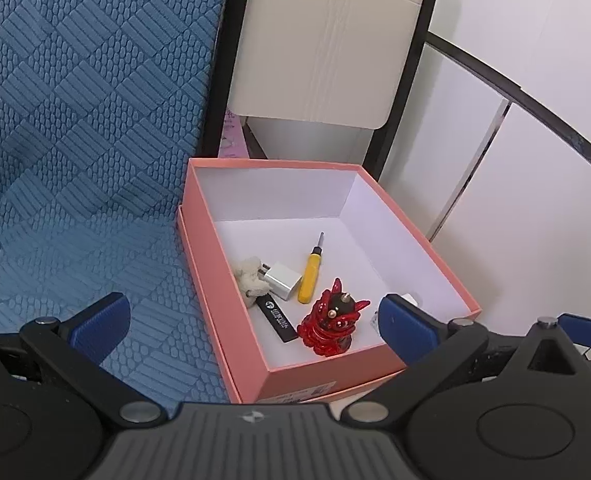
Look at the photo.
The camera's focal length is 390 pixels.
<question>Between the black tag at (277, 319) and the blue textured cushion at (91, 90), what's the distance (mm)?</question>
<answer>around 394 mm</answer>
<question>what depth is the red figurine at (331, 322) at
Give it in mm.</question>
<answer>around 451 mm</answer>
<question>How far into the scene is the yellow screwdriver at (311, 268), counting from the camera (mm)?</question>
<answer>around 582 mm</answer>
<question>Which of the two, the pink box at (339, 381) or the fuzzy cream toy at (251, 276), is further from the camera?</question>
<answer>the fuzzy cream toy</answer>
